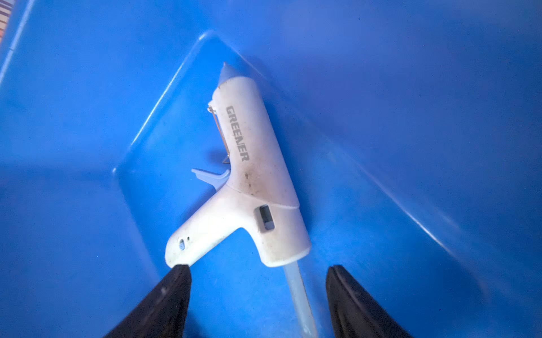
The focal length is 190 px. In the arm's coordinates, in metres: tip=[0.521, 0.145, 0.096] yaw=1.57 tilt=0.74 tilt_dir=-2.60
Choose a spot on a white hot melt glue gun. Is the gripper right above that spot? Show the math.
White hot melt glue gun: at (252, 175)
Spot straight below the gripper: (286, 256)
Offset right in the image ≈ -0.023 m
Offset up in the image ≈ 0.052 m
Image right, in the arm's axes = (cos(yaw), sin(yaw)) = (cos(1.57), sin(1.57)) = (0.001, 1.000)
Image up, in the arm's axes = (-sin(yaw), cos(yaw)) = (-1.000, 0.001)
Move = offset right * image right + offset up * image up = -0.023 * (0.001, 1.000) + 0.052 * (-1.000, 0.001) = (-0.052, -0.023) m
Goal = tip + move = (0.521, 0.145) + (-0.052, -0.023) = (0.469, 0.122) m
Length of the move = sqrt((-0.052)^2 + (-0.023)^2) = 0.057 m
Lined up (within 0.02 m)? 0.057 >= 0.02, so no
